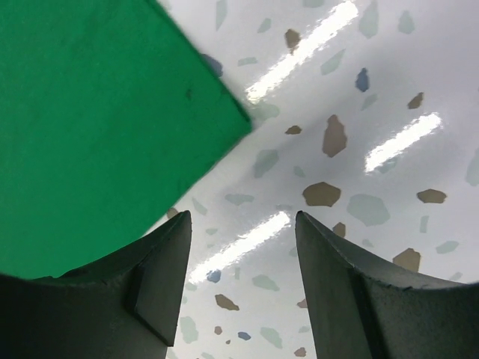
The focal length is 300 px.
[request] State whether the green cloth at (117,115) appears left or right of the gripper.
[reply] left
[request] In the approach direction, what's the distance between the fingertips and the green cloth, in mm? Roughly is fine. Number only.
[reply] 71
